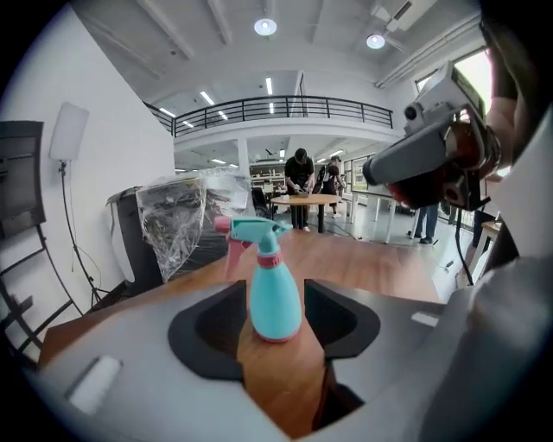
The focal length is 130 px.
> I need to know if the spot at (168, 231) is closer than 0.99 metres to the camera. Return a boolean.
True
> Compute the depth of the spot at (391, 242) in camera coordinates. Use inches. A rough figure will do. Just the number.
65
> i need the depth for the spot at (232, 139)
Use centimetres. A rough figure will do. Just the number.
325
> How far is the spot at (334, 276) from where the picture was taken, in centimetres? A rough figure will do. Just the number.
29
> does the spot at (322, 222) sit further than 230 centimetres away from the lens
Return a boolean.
False
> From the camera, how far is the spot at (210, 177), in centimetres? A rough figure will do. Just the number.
46
